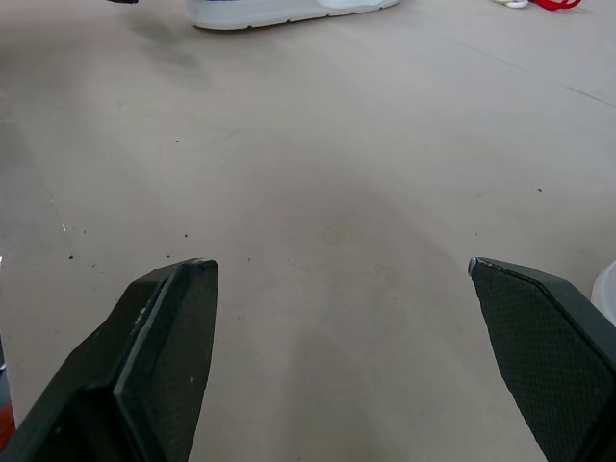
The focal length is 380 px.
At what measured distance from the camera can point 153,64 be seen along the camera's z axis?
0.294m

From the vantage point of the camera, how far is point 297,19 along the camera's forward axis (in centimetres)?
37.2

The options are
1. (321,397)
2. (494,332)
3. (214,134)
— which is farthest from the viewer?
(214,134)

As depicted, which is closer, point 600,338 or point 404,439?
point 600,338

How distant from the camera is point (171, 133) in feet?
0.749

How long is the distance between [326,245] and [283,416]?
0.076 meters

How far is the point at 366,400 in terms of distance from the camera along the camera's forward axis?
0.120 metres

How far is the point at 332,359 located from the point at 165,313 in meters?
0.079

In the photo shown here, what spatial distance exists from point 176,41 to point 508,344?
0.348 m

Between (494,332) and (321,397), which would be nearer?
(494,332)

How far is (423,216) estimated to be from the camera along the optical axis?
0.186 metres

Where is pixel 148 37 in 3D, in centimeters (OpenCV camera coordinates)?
(-14.3, -17.2, 33.1)

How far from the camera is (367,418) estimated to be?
11.6cm

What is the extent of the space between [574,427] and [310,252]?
0.116 meters

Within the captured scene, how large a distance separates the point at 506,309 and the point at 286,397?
0.236 feet

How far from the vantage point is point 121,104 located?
0.250m

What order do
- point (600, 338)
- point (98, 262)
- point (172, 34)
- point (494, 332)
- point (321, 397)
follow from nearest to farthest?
1. point (600, 338)
2. point (494, 332)
3. point (321, 397)
4. point (98, 262)
5. point (172, 34)

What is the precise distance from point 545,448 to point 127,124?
0.251m

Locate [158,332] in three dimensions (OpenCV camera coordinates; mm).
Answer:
(-25, 17, 62)

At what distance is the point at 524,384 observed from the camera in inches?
3.01

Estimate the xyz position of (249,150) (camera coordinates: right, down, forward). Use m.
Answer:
(-0.035, -0.047, 0.220)

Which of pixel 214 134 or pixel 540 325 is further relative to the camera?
pixel 214 134

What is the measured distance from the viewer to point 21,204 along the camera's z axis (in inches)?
7.24
